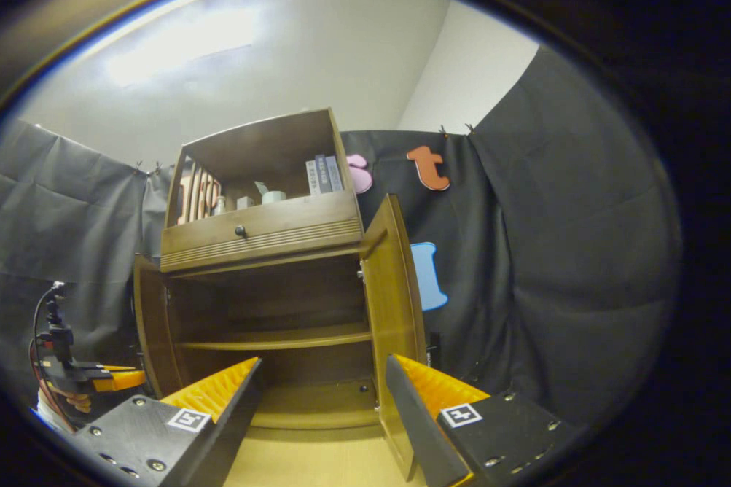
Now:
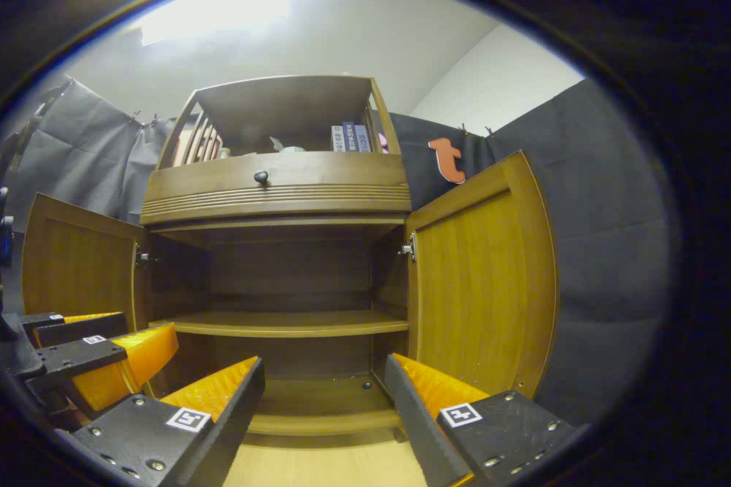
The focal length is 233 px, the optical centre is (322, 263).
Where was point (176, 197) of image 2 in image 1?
[183, 250]
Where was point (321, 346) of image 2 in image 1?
[324, 356]
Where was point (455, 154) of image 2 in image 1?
[436, 159]
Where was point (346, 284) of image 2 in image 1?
[340, 301]
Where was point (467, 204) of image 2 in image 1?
[376, 240]
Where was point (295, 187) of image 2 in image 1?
[267, 235]
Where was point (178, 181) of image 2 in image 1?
[183, 238]
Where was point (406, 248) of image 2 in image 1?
[360, 273]
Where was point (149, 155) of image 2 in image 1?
[159, 202]
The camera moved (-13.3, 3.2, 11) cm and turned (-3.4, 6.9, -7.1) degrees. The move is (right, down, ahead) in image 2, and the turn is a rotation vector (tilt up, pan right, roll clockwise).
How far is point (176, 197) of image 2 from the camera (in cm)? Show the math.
Same point in image 1: (183, 250)
Lens distortion: too large to triangulate
Depth ≈ 38.6 cm
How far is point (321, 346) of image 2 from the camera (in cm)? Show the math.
Same point in image 1: (324, 356)
Lens distortion: too large to triangulate
Depth ≈ 71.7 cm
